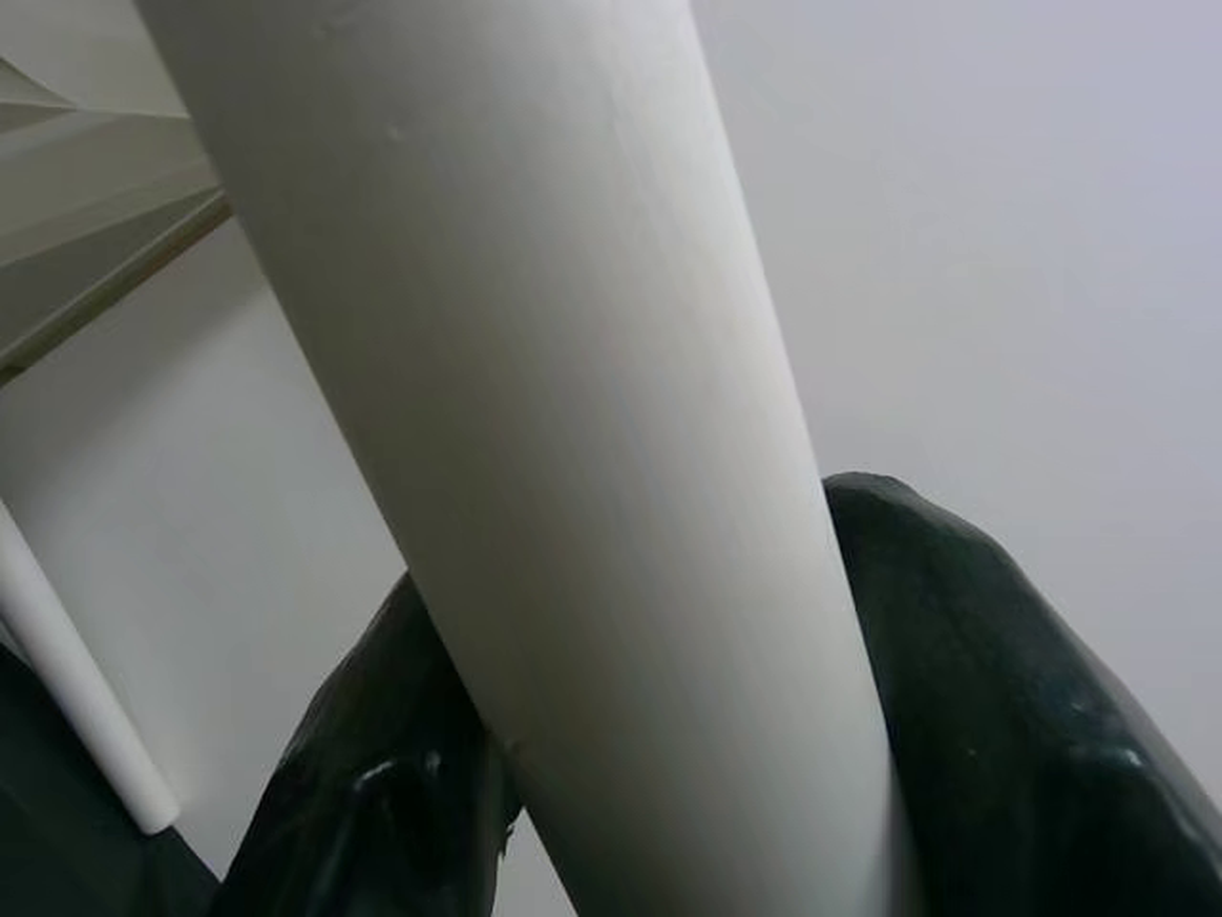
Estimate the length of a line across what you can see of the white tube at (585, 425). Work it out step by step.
Actual span ≈ 3.4 cm
Edges: (388, 520), (778, 333)
Span in the image = √((778 − 388)² + (520 − 333)²) = 433 px
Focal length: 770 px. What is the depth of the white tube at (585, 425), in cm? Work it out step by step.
Depth = focal length × actual span ÷ span in the image = 770 × 3.4 ÷ 433 = 6.0 cm
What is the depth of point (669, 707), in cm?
5.7
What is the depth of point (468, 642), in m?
0.06
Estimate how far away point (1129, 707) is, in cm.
5.6
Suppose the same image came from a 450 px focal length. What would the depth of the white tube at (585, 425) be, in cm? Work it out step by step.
Depth = focal length × actual span ÷ span in the image = 450 × 3.4 ÷ 433 = 3.5 cm
